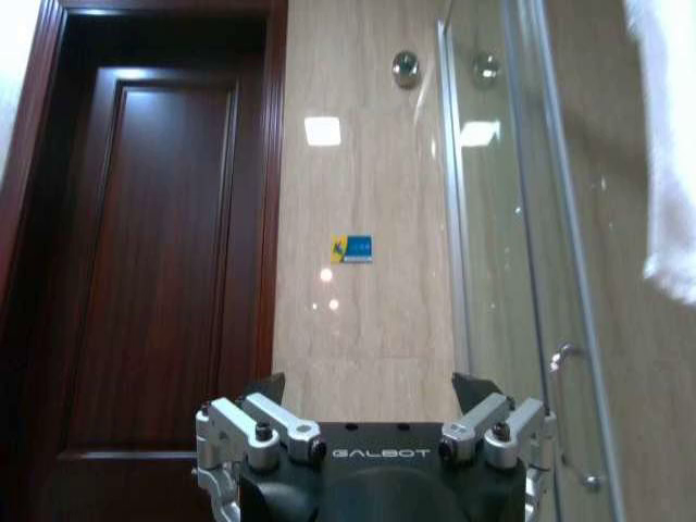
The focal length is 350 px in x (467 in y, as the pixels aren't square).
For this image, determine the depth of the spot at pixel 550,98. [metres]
0.56 m.
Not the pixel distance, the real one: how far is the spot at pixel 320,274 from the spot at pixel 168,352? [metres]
0.44 m.
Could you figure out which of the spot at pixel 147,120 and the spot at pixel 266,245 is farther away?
The spot at pixel 147,120.
